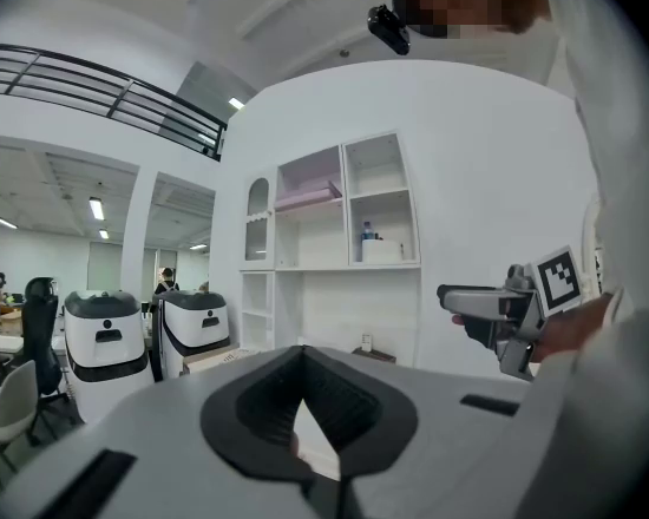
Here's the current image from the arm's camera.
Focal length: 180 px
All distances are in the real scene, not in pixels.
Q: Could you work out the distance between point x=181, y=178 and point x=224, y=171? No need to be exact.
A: 0.6 metres.
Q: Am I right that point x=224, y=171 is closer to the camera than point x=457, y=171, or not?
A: No.
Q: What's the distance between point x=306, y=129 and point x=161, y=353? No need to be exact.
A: 2.3 metres.
